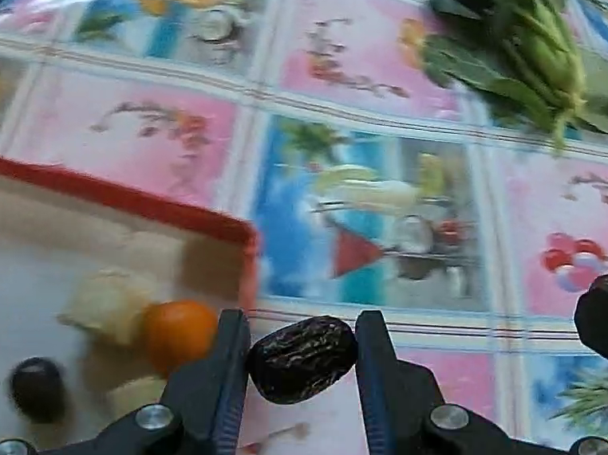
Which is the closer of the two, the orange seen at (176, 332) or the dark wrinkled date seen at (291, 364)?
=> the dark wrinkled date
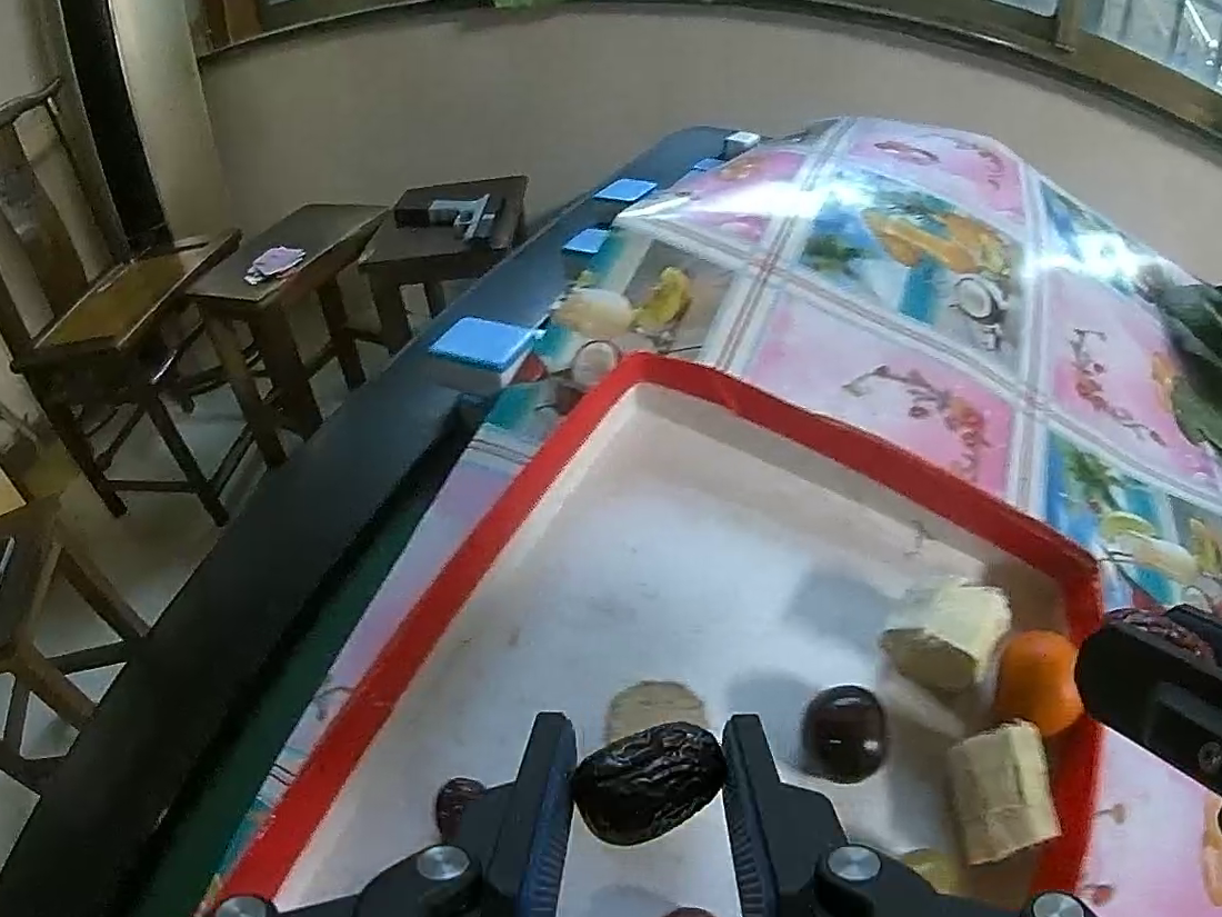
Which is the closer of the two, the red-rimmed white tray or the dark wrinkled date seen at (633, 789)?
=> the dark wrinkled date
